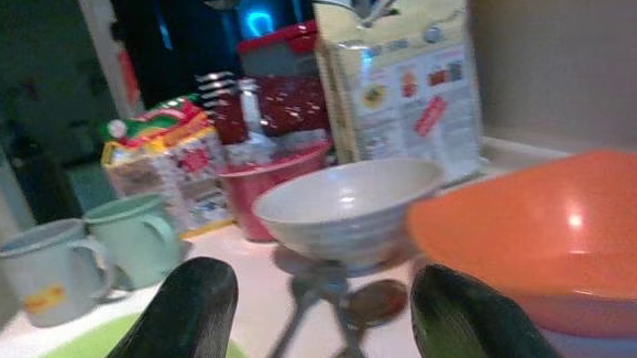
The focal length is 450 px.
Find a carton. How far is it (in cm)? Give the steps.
Position in the image: (401, 78)
Edge pixels: (327, 97), (477, 75)
Apparent span = √((477 − 327)² + (97 − 75)²) = 152 px
True span ≈ 15.4 cm
Depth = focal length × true span ÷ apparent span = 450 × 15.4 ÷ 152 = 45.6 cm
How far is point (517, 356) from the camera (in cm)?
6.4
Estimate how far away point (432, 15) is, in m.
0.450
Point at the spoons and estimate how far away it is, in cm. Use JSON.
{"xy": [355, 351], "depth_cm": 26.1}
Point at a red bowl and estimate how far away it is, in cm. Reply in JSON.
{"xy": [263, 182], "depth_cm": 44.3}
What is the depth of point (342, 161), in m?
0.517
